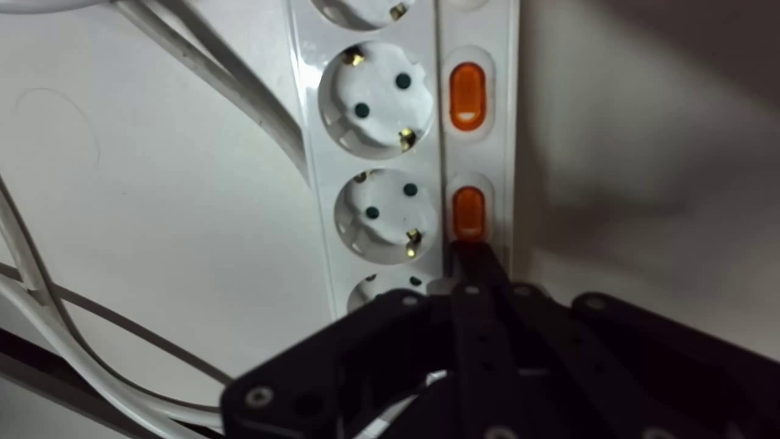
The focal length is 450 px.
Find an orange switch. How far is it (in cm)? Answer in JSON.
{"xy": [469, 213], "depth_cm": 16.5}
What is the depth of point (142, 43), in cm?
19.2
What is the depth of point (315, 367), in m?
0.094
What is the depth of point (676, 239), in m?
0.197
